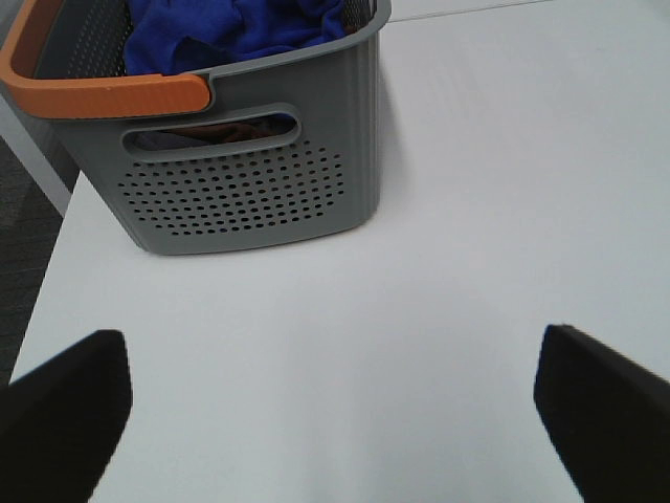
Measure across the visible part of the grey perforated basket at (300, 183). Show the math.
Physical size ≈ 22.6 cm
Edges: (112, 211), (376, 103)
Size in the image = √((376 - 112)² + (211 - 103)²) = 285 px
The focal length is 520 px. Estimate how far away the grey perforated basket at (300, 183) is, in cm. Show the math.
Distance = focal length × physical size / size in the image = 520 × 22.6 / 285 = 41.2 cm
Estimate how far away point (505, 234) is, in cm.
45.0
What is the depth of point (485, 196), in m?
0.479
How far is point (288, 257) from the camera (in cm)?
45.5
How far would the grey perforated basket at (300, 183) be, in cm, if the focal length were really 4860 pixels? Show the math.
Distance = focal length × physical size / size in the image = 4860 × 22.6 / 285 = 385.4 cm
